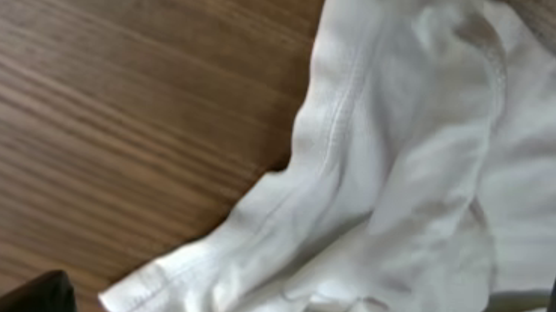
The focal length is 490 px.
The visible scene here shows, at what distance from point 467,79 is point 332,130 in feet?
0.195

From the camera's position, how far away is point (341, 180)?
7.48 inches

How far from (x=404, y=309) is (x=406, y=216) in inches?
2.21

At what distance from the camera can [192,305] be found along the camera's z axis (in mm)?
223

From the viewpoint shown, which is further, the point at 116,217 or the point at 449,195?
the point at 116,217

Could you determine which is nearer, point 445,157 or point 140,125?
point 445,157

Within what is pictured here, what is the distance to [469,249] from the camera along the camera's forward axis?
0.184 meters

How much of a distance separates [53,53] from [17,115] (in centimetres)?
2.9

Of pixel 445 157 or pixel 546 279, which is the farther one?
pixel 546 279

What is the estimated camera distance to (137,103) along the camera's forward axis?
169 mm

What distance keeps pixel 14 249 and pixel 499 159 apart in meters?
0.193

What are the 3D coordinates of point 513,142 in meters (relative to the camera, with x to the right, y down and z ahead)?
(0.082, -0.005, 0.164)

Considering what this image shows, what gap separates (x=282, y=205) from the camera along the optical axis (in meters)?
0.192

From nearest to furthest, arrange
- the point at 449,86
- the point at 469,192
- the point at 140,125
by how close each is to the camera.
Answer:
1. the point at 449,86
2. the point at 469,192
3. the point at 140,125

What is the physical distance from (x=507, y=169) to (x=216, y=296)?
132 mm

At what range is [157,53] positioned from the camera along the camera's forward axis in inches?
6.23

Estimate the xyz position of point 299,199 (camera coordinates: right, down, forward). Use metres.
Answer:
(0.008, 0.017, 0.190)

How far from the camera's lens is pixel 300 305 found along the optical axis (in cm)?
20.5

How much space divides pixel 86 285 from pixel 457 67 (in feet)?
0.600

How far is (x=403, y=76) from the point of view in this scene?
167 millimetres

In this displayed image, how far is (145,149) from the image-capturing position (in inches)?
7.13

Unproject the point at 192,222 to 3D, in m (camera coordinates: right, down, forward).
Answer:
(-0.034, 0.027, 0.204)

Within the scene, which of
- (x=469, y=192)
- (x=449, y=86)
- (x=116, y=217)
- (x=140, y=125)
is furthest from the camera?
(x=116, y=217)
